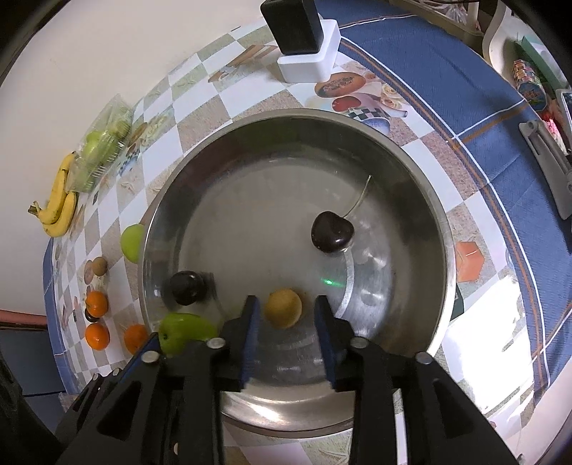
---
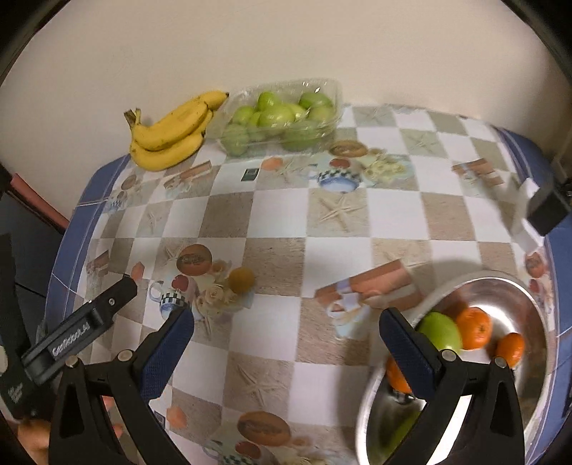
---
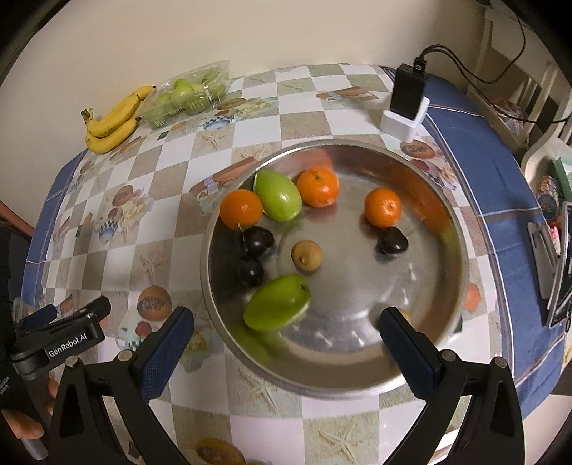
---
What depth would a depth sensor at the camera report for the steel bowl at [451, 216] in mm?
160 millimetres.
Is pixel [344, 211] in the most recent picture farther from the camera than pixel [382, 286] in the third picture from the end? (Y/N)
Y.
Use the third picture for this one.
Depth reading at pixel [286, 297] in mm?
159 millimetres.
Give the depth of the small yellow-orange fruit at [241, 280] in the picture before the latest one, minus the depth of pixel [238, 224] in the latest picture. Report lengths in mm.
42 millimetres.
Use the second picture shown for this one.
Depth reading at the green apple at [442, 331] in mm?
128 millimetres.
